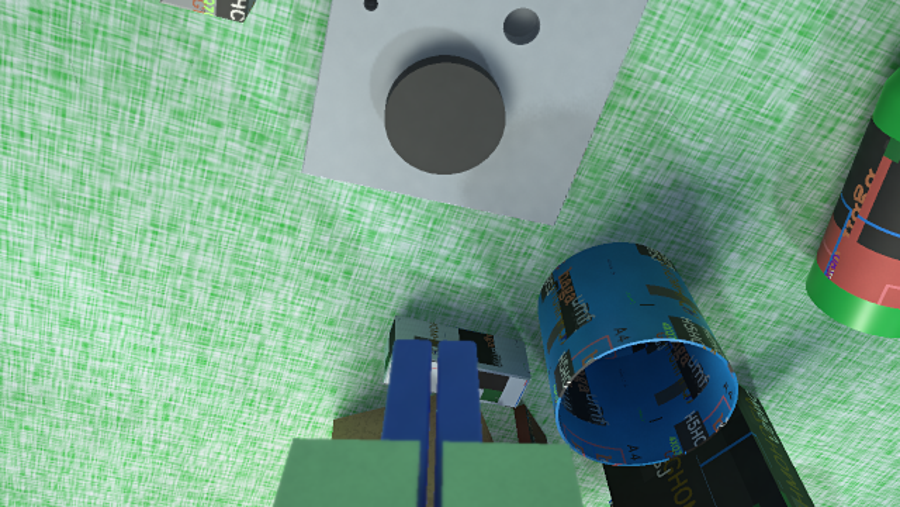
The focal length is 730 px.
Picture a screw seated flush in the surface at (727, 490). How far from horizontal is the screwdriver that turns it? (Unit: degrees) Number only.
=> 0
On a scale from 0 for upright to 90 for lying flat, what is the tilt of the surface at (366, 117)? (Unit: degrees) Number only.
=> 90
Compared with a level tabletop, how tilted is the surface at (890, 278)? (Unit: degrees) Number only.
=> 30
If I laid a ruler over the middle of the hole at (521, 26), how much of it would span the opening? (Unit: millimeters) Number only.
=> 13
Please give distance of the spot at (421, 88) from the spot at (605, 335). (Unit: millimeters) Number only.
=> 116
